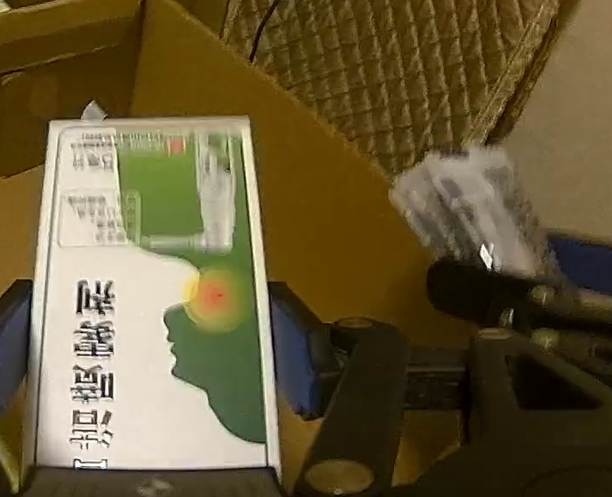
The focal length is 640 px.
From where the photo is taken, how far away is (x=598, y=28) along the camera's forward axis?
64.8cm

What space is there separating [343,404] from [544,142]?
747 millimetres

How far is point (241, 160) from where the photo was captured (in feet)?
0.489

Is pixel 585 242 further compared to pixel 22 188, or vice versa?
pixel 22 188

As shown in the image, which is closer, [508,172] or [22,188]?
[508,172]

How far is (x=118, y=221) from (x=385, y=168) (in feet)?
2.274

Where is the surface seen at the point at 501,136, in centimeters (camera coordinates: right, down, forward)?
(25.2, -13.2, 78.1)

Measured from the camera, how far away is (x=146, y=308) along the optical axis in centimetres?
12.9

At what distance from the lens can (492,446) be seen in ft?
0.236

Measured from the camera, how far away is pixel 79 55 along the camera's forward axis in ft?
1.245

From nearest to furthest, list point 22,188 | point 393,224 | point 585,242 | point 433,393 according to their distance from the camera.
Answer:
1. point 433,393
2. point 585,242
3. point 393,224
4. point 22,188

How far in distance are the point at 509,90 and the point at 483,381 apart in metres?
0.644

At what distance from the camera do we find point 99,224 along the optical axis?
5.27 inches

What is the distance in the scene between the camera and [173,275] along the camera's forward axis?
13.3cm

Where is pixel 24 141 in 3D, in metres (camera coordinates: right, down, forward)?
(-0.189, -0.070, 0.398)

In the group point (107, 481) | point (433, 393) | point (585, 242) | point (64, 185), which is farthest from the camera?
point (585, 242)

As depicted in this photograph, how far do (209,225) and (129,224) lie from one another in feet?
0.057

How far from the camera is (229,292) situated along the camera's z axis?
13.4 cm

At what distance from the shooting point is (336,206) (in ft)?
1.135

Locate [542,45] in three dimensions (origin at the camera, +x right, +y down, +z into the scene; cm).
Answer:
(28.2, -21.7, 68.0)

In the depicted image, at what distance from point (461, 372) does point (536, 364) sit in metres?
0.012

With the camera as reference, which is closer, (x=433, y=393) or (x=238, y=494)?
(x=238, y=494)

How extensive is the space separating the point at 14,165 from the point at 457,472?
409mm
